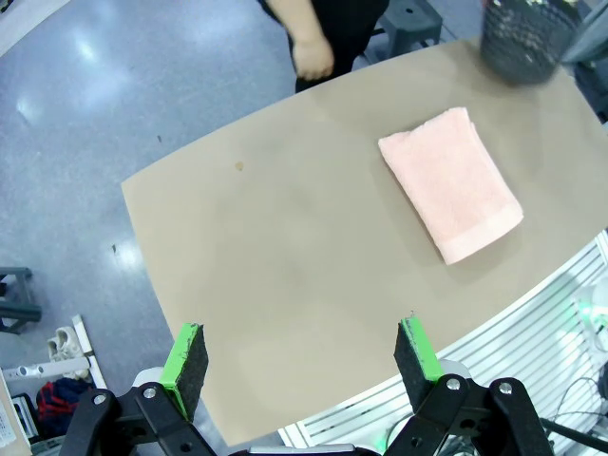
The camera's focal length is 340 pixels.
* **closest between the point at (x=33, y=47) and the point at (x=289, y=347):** point at (x=289, y=347)
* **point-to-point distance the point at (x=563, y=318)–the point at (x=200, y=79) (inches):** 78.1
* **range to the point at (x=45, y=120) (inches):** 71.0
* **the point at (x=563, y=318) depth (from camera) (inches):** 27.9
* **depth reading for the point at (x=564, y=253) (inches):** 23.9
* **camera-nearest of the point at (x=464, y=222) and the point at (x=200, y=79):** point at (x=464, y=222)
